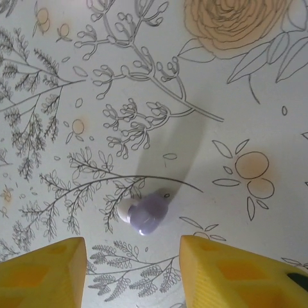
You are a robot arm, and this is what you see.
Prompt: How far must you still advance to be level with the loose earbud at <146, 213>?
Response: Approximately 0.9 inches.

